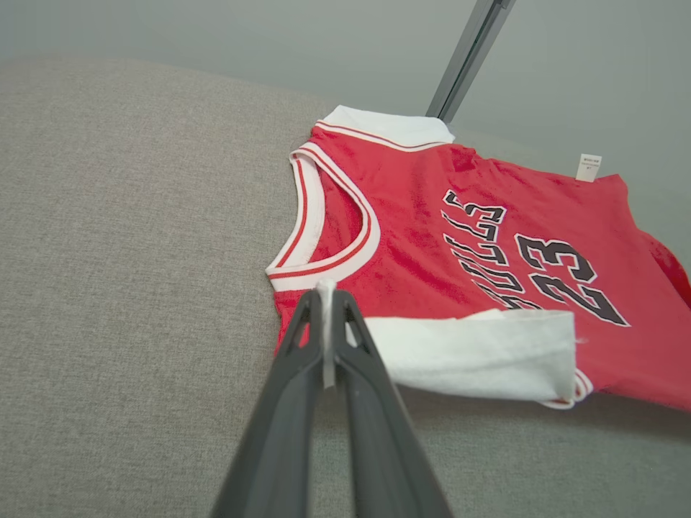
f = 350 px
Input: Which is farther out, the point at [366, 273] or the point at [232, 152]?
(A) the point at [366, 273]
(B) the point at [232, 152]
Output: B
Input: In terms of distance to the camera, which is greater: the point at [201, 334] or the garment at [422, 244]?
(A) the garment at [422, 244]
(B) the point at [201, 334]
Output: A
Input: depth from camera for the point at [486, 276]
(A) 28.1 centimeters
(B) 54.3 centimeters
(C) 14.5 centimeters
(D) 7.5 centimeters
Output: A
Input: Depth to the point at [271, 212], please.
(A) 4.8 centimeters
(B) 15.8 centimeters
(C) 8.7 centimeters
(D) 28.6 centimeters
Output: D
Input: i need the depth for the point at [153, 194]
(A) 49.0 centimeters
(B) 27.0 centimeters
Output: B
